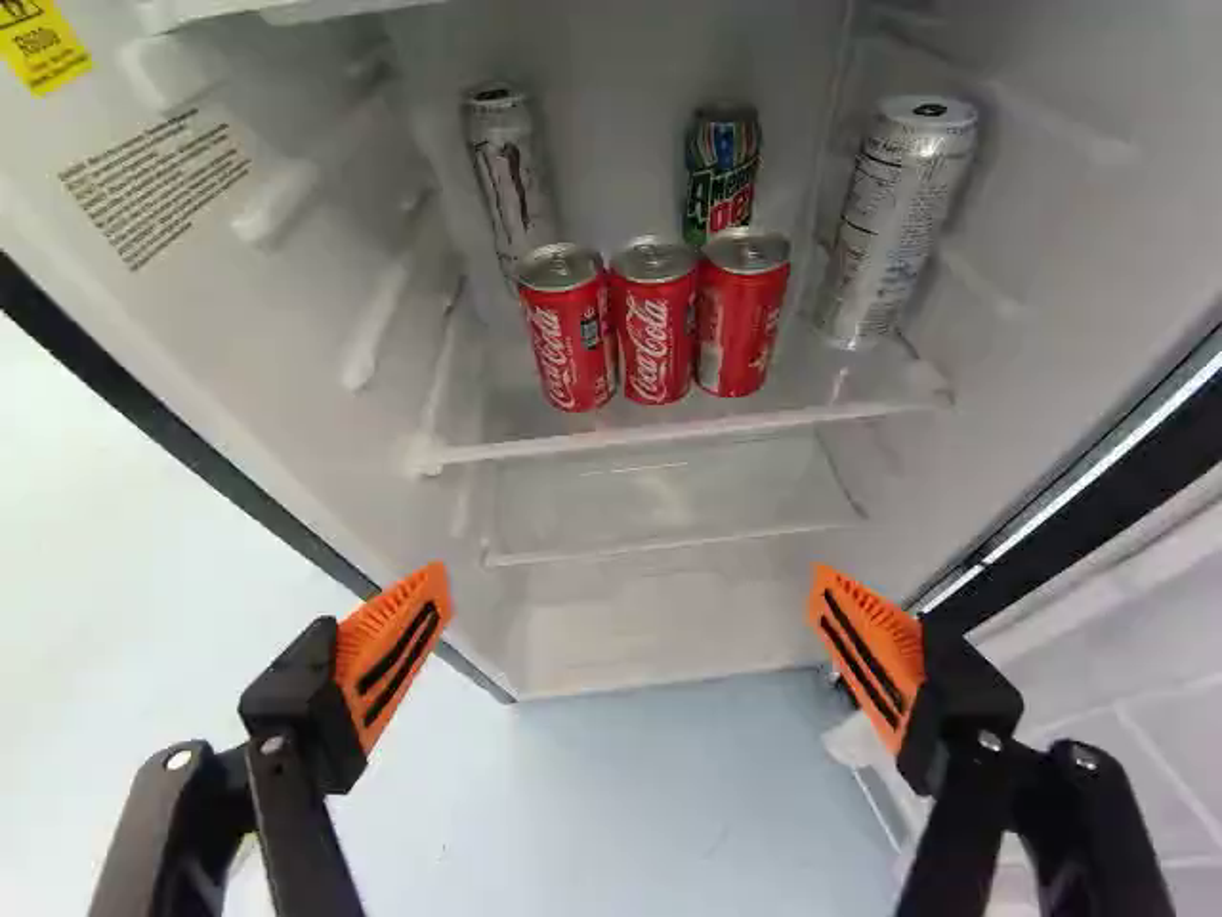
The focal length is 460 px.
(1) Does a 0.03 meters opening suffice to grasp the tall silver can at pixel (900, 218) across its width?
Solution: No
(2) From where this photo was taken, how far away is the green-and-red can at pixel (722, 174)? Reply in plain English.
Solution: Along the camera's viewing axis, the green-and-red can at pixel (722, 174) is 0.388 meters out.
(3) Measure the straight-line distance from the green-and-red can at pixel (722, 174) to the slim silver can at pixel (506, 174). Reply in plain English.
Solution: A straight line from the green-and-red can at pixel (722, 174) to the slim silver can at pixel (506, 174) would be 0.180 meters long.
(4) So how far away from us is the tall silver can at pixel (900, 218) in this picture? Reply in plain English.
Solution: Measured from the camera, the tall silver can at pixel (900, 218) is 0.285 meters away.
